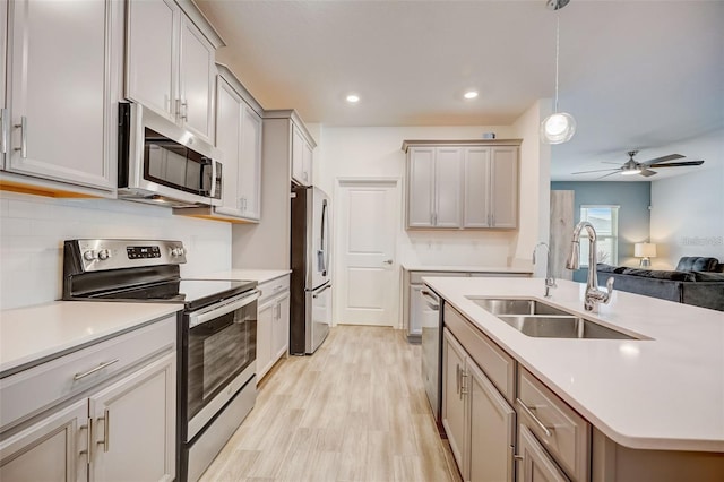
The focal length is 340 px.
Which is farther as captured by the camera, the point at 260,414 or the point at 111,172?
the point at 260,414

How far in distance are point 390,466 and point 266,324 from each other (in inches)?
57.7

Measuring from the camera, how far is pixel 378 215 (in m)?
4.75

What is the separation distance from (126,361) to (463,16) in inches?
112

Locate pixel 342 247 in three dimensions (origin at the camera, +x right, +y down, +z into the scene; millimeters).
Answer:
(-281, 88, 4762)

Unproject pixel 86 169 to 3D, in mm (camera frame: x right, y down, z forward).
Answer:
(-1137, -297, 1386)

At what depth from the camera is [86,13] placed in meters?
1.37

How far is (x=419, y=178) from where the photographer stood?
4.35 meters

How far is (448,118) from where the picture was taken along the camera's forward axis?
171 inches

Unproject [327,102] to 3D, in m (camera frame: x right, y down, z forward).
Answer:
(-0.40, -1.63, 3.94)

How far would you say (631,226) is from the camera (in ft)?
26.3

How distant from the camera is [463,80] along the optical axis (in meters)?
3.34

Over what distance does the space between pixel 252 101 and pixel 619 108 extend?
421 centimetres

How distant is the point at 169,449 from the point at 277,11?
2733 mm

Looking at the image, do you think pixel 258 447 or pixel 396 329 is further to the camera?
pixel 396 329

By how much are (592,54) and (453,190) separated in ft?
6.26

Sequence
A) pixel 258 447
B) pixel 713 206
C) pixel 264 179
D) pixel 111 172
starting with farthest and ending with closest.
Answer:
pixel 713 206
pixel 264 179
pixel 258 447
pixel 111 172

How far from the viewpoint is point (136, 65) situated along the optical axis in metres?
1.62

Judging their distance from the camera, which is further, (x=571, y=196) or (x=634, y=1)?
(x=571, y=196)

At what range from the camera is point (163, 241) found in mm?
2242

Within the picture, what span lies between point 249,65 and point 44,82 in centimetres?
223

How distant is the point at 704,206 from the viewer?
673 cm

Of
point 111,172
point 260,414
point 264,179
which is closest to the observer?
point 111,172
